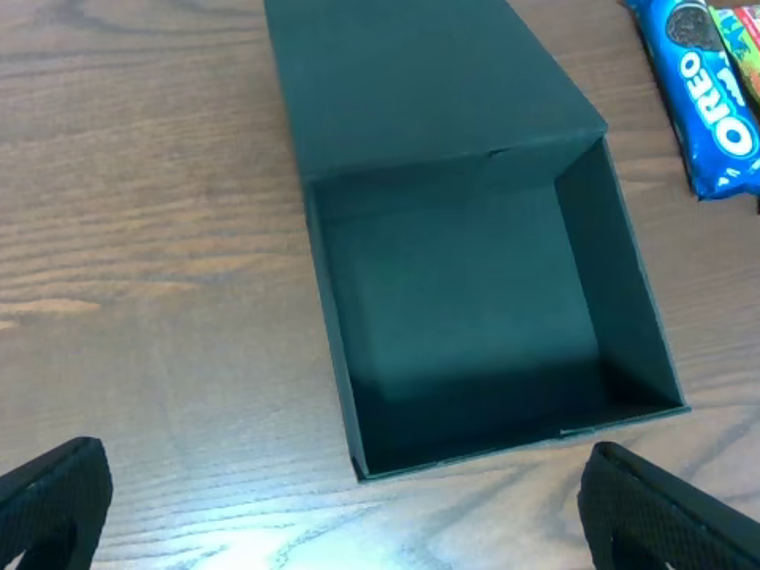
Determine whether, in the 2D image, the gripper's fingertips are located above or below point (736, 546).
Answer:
Above.
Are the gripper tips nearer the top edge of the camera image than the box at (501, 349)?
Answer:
No.
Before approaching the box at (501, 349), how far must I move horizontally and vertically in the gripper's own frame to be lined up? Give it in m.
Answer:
0.120 m to the right, then 0.139 m down.
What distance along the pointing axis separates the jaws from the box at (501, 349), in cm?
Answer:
Approx. 25.3 cm.
